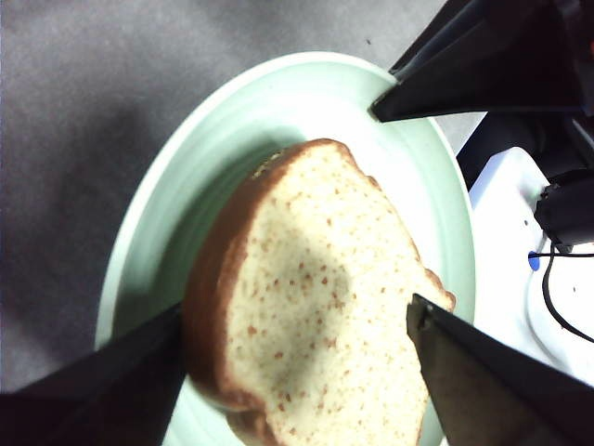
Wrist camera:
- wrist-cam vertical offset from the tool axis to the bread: 11 millimetres up
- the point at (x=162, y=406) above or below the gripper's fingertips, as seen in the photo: below
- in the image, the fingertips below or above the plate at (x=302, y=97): below
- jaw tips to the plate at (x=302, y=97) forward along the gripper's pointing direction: 56 millimetres
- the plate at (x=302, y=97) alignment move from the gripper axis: 1 millimetre left; 60 millimetres up
